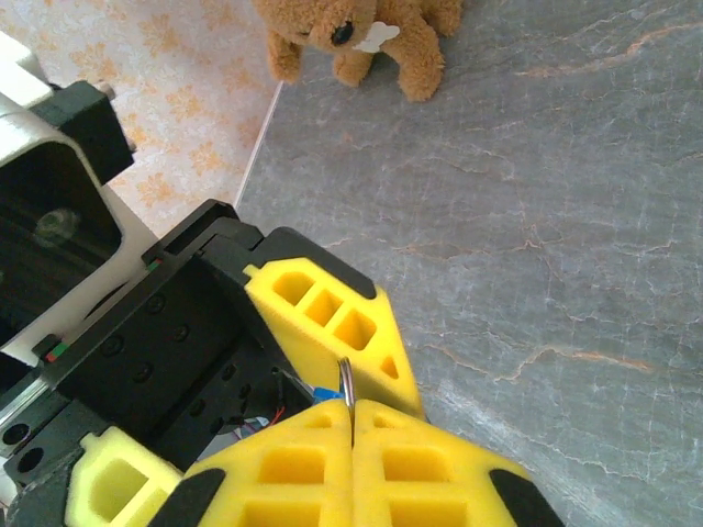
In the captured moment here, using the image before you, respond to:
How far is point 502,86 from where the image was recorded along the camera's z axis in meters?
0.421

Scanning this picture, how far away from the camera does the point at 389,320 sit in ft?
0.414

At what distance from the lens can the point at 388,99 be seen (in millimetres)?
513

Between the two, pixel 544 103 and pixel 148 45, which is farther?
pixel 148 45

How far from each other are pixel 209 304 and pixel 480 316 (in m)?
0.316

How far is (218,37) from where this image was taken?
25.18 inches

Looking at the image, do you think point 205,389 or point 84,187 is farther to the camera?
point 205,389

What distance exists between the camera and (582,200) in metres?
0.363

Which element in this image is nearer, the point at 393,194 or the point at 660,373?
the point at 660,373

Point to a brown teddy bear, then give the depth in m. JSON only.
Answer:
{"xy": [356, 33], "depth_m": 0.371}

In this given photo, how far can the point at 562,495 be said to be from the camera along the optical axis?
13.64 inches

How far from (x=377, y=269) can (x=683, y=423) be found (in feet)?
0.993

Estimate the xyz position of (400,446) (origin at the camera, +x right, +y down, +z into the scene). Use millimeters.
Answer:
(7, 31, 72)

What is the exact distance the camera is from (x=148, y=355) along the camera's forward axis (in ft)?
0.429

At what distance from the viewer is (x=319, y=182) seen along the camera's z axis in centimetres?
57.3

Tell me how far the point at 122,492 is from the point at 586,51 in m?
0.446

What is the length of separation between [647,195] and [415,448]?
0.351 meters

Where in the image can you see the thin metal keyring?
(346, 382)

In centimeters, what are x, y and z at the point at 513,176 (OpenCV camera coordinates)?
(14.9, -7.9, 40.4)
